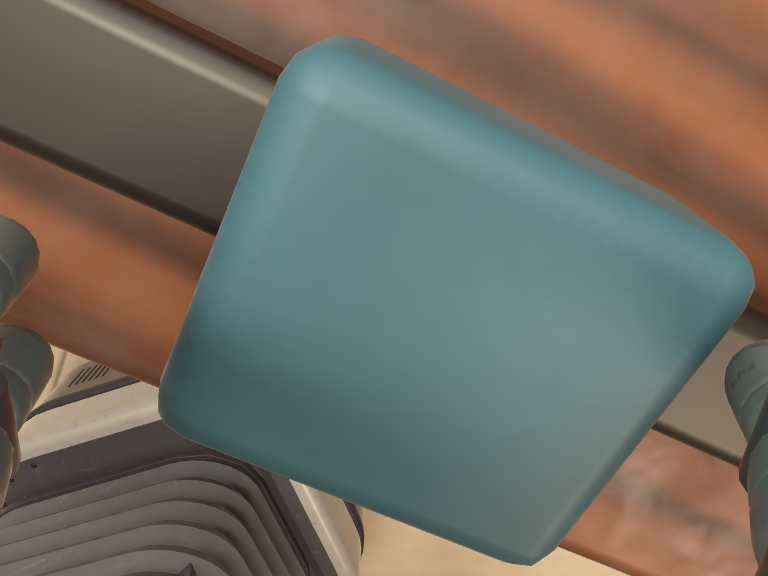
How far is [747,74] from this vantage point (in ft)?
0.672

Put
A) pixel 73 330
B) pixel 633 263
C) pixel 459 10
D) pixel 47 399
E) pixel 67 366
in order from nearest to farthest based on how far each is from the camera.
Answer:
pixel 633 263 → pixel 459 10 → pixel 73 330 → pixel 47 399 → pixel 67 366

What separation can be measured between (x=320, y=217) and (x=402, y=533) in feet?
4.076

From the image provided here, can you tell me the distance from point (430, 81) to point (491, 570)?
1.327 m

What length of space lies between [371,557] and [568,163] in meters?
1.294

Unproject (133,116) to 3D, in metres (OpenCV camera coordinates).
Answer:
(-0.066, -0.045, 0.171)

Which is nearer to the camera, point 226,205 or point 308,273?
point 308,273

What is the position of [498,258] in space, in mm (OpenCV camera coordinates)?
(21, -5, 118)

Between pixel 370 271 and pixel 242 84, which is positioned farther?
pixel 242 84

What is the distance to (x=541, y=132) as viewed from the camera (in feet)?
0.461

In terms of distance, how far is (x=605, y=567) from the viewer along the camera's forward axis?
1.279 m

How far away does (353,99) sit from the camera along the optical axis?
10.8 centimetres

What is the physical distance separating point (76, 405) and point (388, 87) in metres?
0.951

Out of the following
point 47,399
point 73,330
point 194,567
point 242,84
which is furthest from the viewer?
point 47,399

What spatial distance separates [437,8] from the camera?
19.9 centimetres

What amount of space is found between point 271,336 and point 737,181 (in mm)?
175

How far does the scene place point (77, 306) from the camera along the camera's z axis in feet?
0.802

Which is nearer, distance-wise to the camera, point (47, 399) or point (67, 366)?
point (47, 399)

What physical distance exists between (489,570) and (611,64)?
1.264m

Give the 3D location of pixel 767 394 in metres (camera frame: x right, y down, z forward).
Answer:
(0.064, 0.018, 0.108)

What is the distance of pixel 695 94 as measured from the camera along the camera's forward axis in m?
0.208

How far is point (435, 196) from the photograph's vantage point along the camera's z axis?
113mm

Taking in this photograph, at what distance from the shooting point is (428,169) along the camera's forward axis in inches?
4.39
